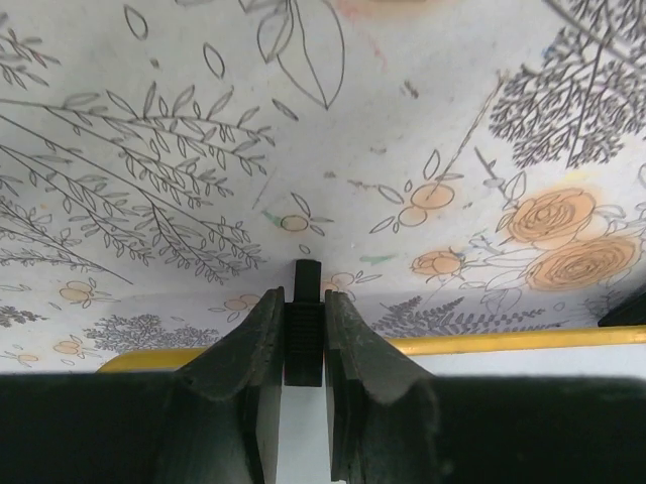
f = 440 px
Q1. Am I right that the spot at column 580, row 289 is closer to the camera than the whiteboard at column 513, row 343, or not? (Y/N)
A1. N

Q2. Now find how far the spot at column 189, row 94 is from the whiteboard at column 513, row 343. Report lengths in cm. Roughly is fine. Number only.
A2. 13

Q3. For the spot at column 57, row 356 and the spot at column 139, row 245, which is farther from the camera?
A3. spot at column 57, row 356

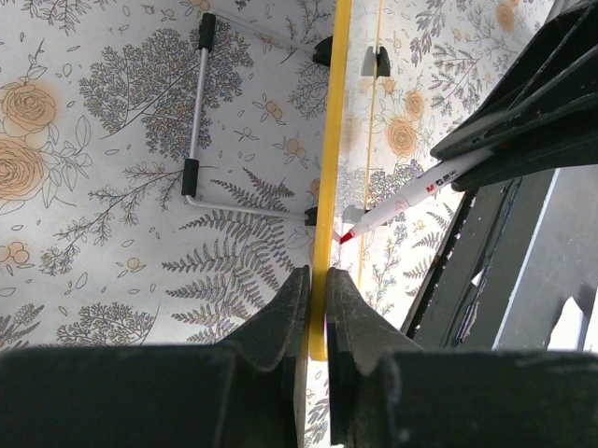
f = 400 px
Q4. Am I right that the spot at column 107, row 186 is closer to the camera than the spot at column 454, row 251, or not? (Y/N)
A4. Y

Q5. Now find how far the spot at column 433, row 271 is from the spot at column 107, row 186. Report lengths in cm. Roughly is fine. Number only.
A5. 32

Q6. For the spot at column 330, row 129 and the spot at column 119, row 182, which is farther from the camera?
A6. spot at column 119, row 182

